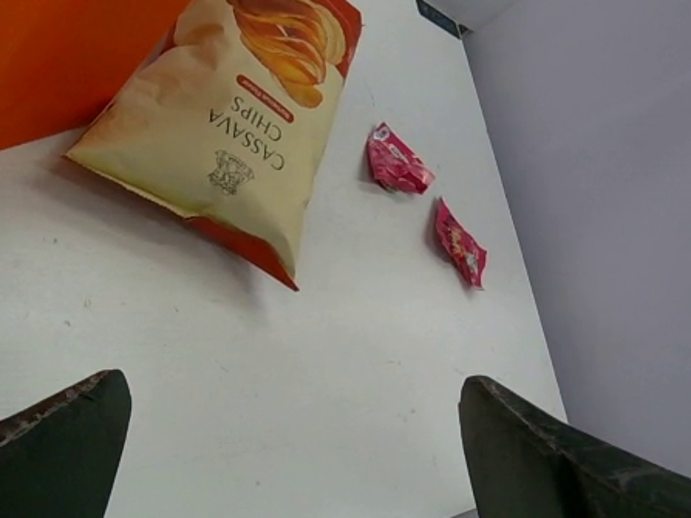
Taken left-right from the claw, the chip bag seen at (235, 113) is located 0.050m left.
